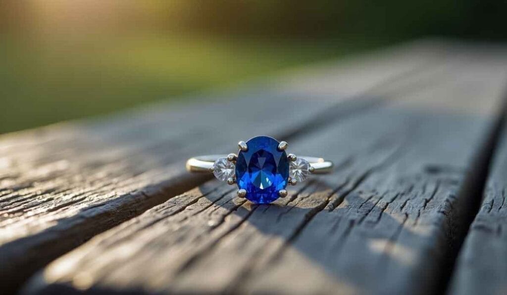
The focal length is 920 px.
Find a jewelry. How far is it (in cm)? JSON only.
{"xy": [260, 168], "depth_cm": 12.7}
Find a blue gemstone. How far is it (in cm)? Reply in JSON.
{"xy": [262, 170], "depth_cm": 12.7}
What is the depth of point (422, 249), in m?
0.100
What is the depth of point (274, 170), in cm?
12.6
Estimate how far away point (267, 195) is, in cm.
12.2
